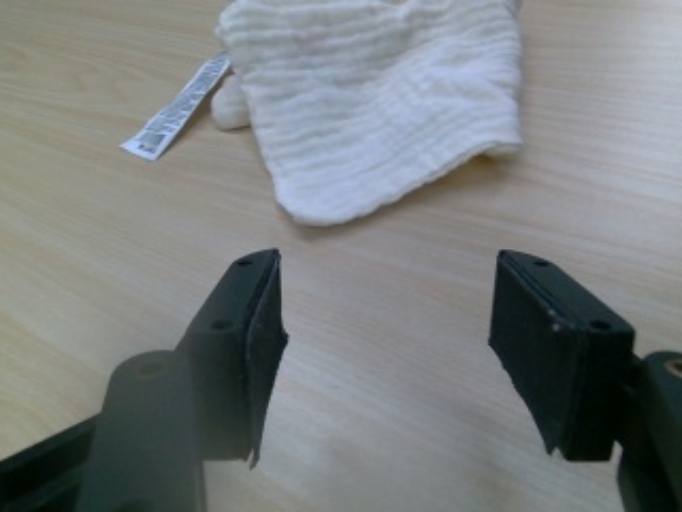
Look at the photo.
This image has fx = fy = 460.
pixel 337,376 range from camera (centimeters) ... 14.4
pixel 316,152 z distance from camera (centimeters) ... 20.8
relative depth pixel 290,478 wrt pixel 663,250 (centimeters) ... -3.1
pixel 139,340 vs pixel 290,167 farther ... pixel 290,167
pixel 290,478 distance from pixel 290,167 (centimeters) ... 12.7
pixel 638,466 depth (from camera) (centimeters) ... 6.5
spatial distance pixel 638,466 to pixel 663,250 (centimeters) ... 11.9
